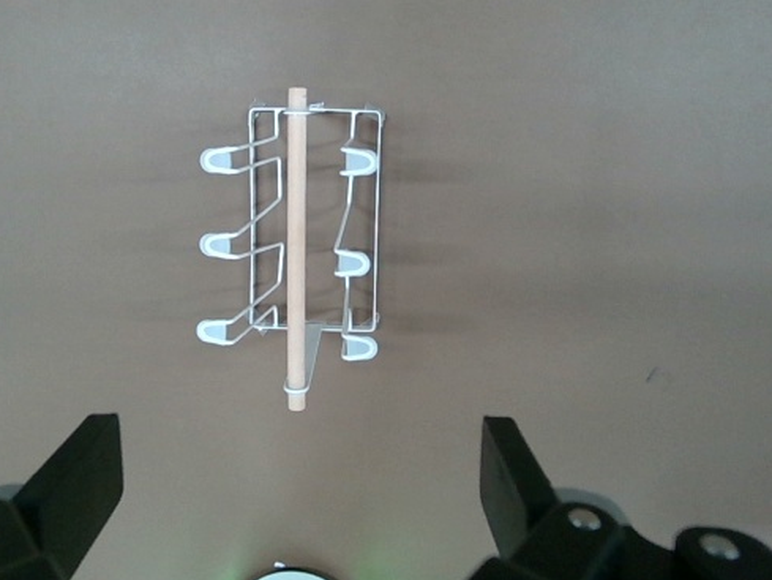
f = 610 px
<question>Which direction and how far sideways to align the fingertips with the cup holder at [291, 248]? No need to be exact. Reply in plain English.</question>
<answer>It comes to 3 cm left.</answer>
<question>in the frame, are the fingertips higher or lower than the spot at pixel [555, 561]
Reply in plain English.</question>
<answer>The fingertips are higher in the frame.</answer>
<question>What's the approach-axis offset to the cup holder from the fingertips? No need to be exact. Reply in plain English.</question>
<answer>30 cm along the approach axis.</answer>
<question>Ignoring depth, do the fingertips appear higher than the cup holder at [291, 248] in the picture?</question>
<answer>No.</answer>
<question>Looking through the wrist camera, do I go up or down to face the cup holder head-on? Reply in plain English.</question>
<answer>Shift up, then it points at the cup holder.</answer>
